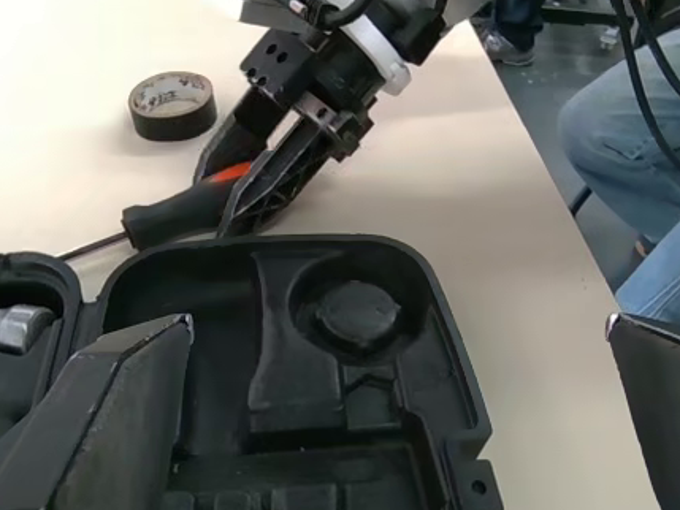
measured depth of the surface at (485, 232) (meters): 0.325
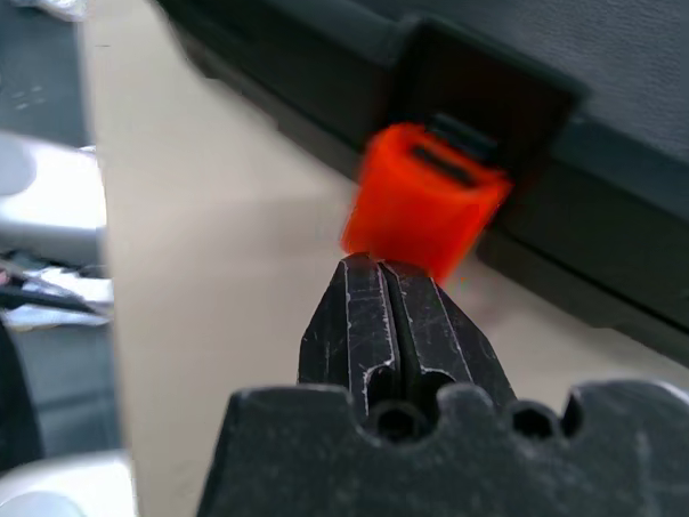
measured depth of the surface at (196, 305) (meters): 0.136
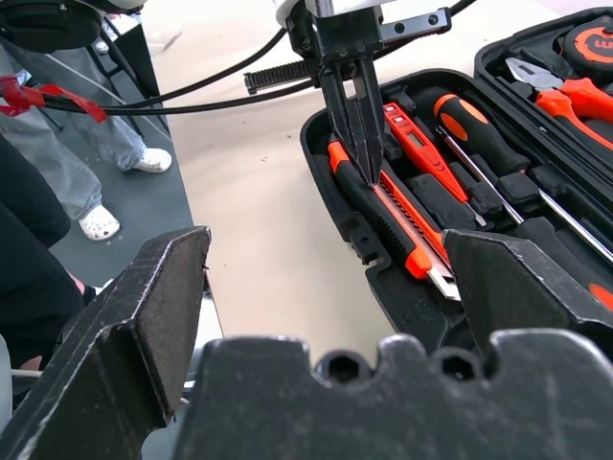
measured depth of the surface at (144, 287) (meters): 0.063
